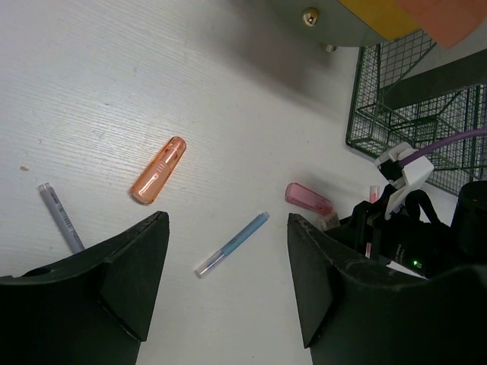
(1) hey, quick one: which side does the orange cap at (146, 189) need to scoot toward to be centred horizontally in the picture?
Solution: right
(2) From the blue pen at (211, 262), which vertical direction in the image leads to the orange cap at (146, 189)? Say up or down.
Solution: up
(3) Regarding the picture, is the pink pen at (300, 195) down or up from the blue pen at (211, 262)?
Solution: up
(4) Suppose the gripper slides to the right. Is it moving away from the pink pen at (300, 195)? Yes or no?
Solution: no
